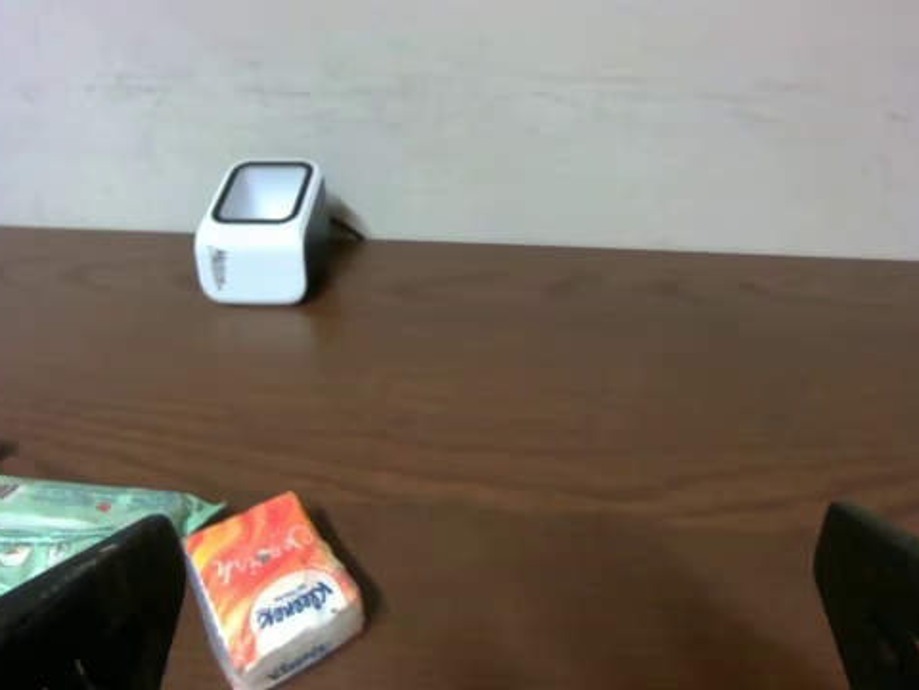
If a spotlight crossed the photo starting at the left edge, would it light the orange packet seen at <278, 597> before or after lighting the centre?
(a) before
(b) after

a

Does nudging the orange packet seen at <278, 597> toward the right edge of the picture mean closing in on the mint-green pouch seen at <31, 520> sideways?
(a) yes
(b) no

b

